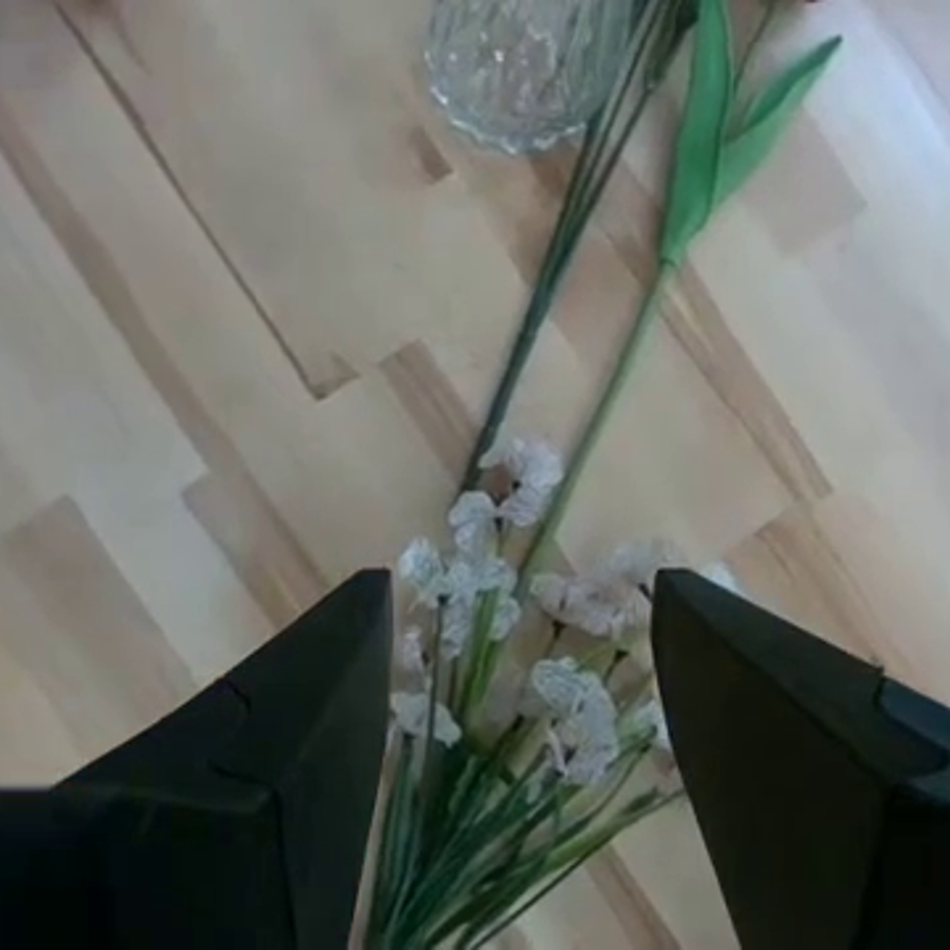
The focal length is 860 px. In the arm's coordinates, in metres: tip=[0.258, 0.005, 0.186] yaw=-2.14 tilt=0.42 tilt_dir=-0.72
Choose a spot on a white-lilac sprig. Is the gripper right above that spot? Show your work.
White-lilac sprig: at (507, 608)
Going straight down, the gripper lands at: (458, 548)
Offset right in the image ~ 0.018 m
Offset up in the image ~ -0.021 m
Image right, in the arm's axes = (cos(yaw), sin(yaw)) = (cos(-2.14), sin(-2.14)) = (-0.539, -0.842)
Image up, in the arm's axes = (-sin(yaw), cos(yaw)) = (0.842, -0.539)
Move = offset right * image right + offset up * image up = 0.018 * (-0.539, -0.842) + (-0.021) * (0.842, -0.539) = (-0.027, -0.004) m
Target = tip + move = (0.258, 0.005) + (-0.027, -0.004) = (0.231, 0.001) m
Length of the move = sqrt((-0.027)**2 + (-0.004)**2) = 0.027 m
Lined up (within 0.02 m)? 0.027 >= 0.02, so no
